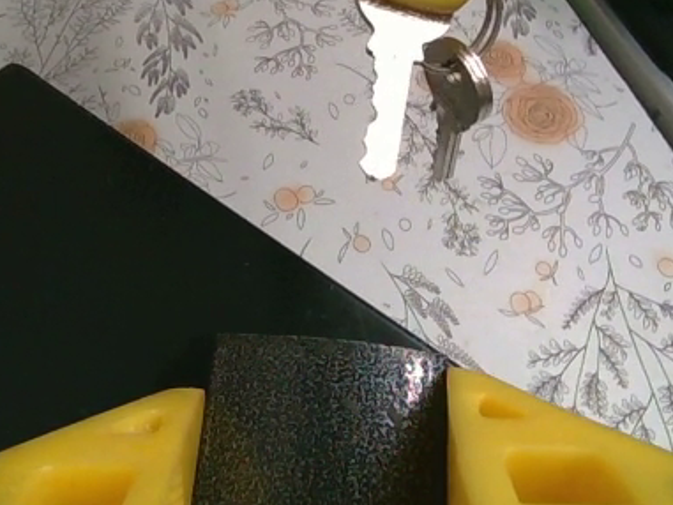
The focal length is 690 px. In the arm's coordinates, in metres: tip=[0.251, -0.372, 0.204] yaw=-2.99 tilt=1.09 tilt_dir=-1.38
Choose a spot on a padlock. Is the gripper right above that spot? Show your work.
Padlock: at (322, 419)
Going straight down, the gripper lands at: (314, 415)
Error right in the image ≈ 0.002 m
Error up in the image ≈ -0.003 m
Image right, in the arm's axes = (cos(yaw), sin(yaw)) = (cos(-2.99), sin(-2.99)) = (-0.989, -0.151)
Image up, in the arm's axes = (-sin(yaw), cos(yaw)) = (0.151, -0.989)
Move = error right · image right + error up · image up = 0.002 · (-0.989, -0.151) + (-0.003) · (0.151, -0.989) = (-0.002, 0.003) m
Target = tip + move = (0.251, -0.372) + (-0.002, 0.003) = (0.249, -0.369) m
Length of the move = √((-0.002)² + 0.003²) = 0.004 m
Lined up (within 0.02 m)? 0.004 < 0.02, so yes
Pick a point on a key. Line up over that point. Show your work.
Key: at (384, 92)
Going straight down, the gripper lands at: (314, 415)
Error right in the image ≈ 0.012 m
Error up in the image ≈ 0.041 m
Image right, in the arm's axes = (cos(yaw), sin(yaw)) = (cos(-2.99), sin(-2.99)) = (-0.989, -0.151)
Image up, in the arm's axes = (-sin(yaw), cos(yaw)) = (0.151, -0.989)
Move = error right · image right + error up · image up = 0.012 · (-0.989, -0.151) + 0.041 · (0.151, -0.989) = (-0.006, -0.042) m
Target = tip + move = (0.251, -0.372) + (-0.006, -0.042) = (0.245, -0.414) m
Length of the move = √((-0.006)² + (-0.042)²) = 0.042 m
Already lined up (within 0.02 m)? 0.042 ≥ 0.02, so no
